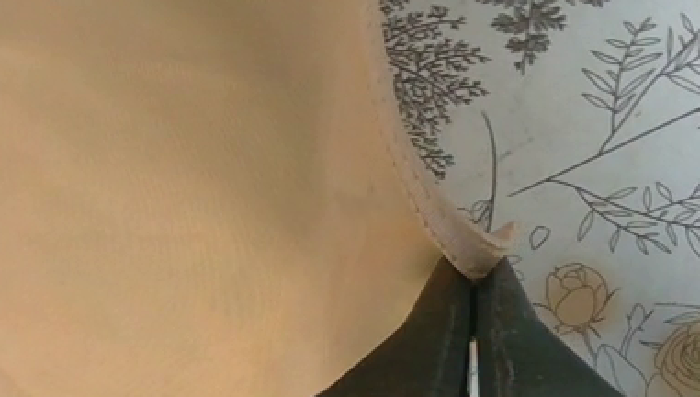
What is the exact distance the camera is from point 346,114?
0.619ft

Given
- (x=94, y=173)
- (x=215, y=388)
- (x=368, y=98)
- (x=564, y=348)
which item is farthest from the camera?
(x=215, y=388)

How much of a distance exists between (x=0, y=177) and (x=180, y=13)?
0.07 metres

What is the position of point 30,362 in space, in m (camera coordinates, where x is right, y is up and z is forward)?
(-0.090, -0.047, 0.247)

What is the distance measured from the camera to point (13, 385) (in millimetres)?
252

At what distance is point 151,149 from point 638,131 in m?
0.12

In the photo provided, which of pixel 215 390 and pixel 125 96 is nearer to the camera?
pixel 125 96

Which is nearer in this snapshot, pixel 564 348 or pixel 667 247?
pixel 564 348

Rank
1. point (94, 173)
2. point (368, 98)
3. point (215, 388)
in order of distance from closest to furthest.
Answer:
point (368, 98), point (94, 173), point (215, 388)

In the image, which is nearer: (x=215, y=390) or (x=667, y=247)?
(x=667, y=247)

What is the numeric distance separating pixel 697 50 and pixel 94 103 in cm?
14.3

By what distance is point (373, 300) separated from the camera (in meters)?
0.20

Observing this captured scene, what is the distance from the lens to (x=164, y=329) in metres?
0.23

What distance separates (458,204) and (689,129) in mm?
58

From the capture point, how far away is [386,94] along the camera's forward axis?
0.18 m

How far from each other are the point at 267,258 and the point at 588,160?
8.6 centimetres

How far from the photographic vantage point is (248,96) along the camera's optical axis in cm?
19.4

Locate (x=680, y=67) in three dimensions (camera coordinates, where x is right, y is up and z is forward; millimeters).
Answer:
(74, 29, 167)

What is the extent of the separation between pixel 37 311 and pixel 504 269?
0.501ft

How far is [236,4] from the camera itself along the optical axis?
0.605 ft

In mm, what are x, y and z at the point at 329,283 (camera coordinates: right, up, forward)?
(-4, -22, 206)

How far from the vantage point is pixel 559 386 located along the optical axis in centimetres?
8.3

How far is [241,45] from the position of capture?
189 mm
